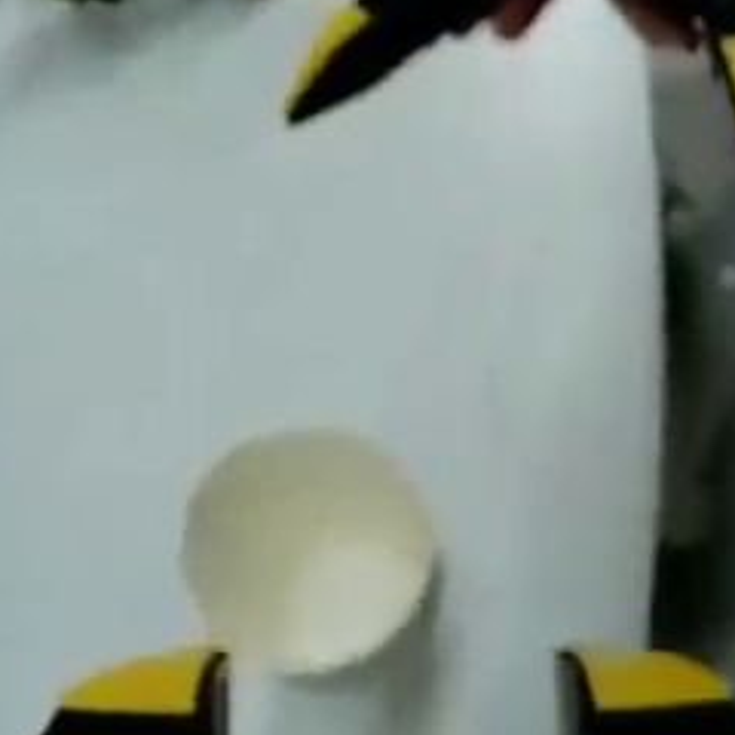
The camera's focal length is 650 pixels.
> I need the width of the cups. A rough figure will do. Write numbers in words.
Seven centimetres.
